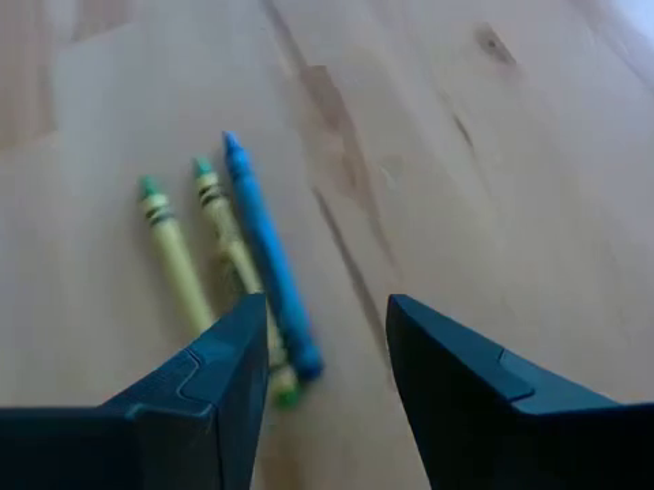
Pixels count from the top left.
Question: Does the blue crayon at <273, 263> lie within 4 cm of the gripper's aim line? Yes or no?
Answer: yes

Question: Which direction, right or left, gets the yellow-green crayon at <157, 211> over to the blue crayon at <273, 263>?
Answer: right

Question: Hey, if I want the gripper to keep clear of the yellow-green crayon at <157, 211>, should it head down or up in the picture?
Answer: down

